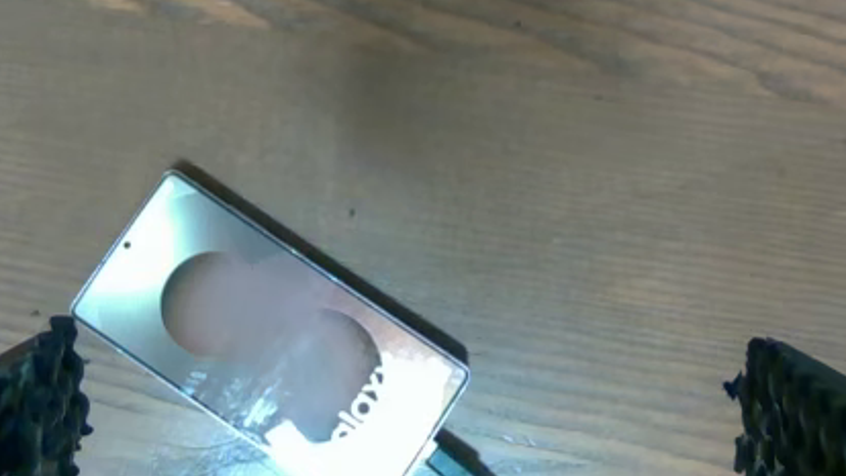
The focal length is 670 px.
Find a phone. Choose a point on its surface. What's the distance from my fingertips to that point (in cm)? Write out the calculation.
Where the fingertips would meet: pixel (422, 376), depth: about 9.5 cm
Phone: pixel (211, 301), depth: about 28.9 cm
Forward = object depth - fingertip depth = 28.9 - 9.5 = 19.4 cm
Right of the fingertips: about -9.4 cm
Down from the fingertips: about 3.6 cm
Total distance = sqrt(forward^2 + right^2 + down^2) = sqrt(19.4^2 + (-9.4)^2 + 3.6^2) = 21.9 cm
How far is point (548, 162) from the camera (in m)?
0.315
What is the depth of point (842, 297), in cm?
31.4
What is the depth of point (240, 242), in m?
0.292
